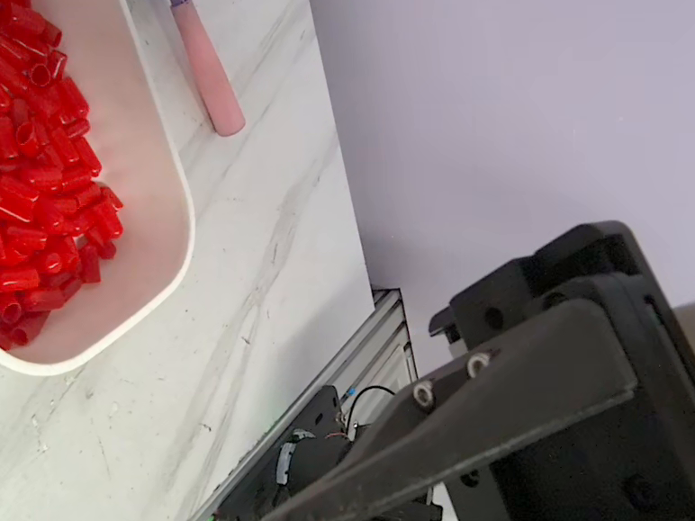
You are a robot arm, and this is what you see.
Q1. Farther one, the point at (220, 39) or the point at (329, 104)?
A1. The point at (329, 104)

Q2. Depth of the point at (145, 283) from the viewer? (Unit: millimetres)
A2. 360 millimeters

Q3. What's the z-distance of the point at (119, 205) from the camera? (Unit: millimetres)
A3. 388 millimeters

